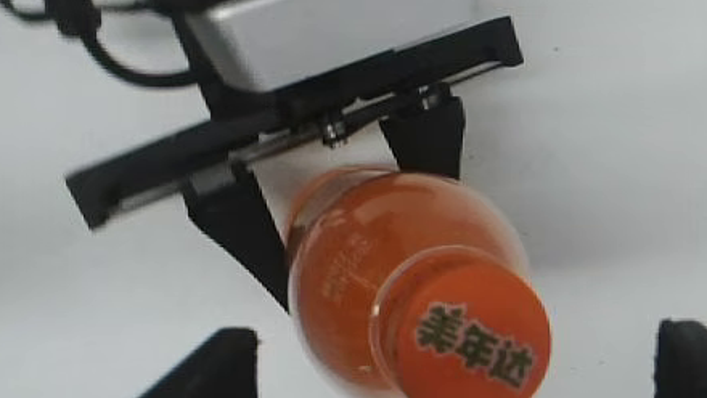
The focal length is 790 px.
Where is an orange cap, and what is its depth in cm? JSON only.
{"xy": [473, 337], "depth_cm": 13.9}
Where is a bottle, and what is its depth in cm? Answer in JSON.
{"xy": [415, 307], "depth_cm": 13.8}
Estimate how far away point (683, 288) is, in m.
0.405
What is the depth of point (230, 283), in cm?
35.8
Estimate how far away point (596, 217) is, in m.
0.393
